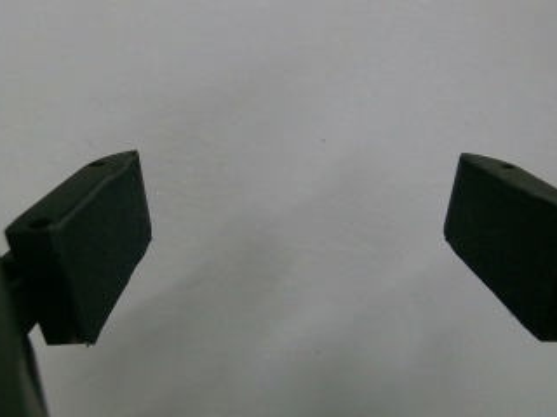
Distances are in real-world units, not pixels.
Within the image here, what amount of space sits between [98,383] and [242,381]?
0.155 feet

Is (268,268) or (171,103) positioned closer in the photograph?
(268,268)

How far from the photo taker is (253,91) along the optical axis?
0.568ft

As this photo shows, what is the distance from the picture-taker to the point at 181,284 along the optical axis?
13.8cm

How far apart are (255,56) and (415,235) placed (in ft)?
0.363

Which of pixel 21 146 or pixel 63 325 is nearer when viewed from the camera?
pixel 63 325

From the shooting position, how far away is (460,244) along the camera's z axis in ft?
0.314

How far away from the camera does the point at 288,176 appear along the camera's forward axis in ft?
0.516

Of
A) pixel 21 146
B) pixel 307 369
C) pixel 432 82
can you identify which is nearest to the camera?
pixel 307 369

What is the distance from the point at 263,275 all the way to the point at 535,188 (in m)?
0.091

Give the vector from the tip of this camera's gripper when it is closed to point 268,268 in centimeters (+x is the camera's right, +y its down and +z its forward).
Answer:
(-0.8, 2.7, 3.4)

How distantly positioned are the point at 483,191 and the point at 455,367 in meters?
0.077

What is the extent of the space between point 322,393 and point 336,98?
0.123 metres

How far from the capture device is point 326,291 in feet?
0.459

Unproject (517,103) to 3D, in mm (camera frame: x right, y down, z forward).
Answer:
(114, -50, 179)

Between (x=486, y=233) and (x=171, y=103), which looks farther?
(x=171, y=103)

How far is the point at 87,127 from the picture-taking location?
0.526 ft

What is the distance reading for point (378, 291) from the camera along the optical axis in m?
0.141

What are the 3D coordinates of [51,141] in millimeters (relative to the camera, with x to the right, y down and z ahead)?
(-95, -28, 157)

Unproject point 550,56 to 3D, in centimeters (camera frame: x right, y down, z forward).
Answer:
(13.9, -7.8, 19.2)

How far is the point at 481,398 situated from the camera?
12.9 centimetres

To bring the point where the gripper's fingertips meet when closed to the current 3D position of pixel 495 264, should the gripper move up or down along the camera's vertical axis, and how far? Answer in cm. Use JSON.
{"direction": "down", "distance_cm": 1.7}

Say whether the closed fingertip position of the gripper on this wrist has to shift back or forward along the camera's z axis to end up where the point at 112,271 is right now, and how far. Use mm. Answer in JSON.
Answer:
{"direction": "back", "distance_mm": 26}

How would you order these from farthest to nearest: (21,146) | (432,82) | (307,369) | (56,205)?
(432,82), (21,146), (307,369), (56,205)

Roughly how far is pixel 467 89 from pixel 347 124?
64mm

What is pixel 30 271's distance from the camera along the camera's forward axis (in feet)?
0.217

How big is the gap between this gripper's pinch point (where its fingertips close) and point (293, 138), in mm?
63
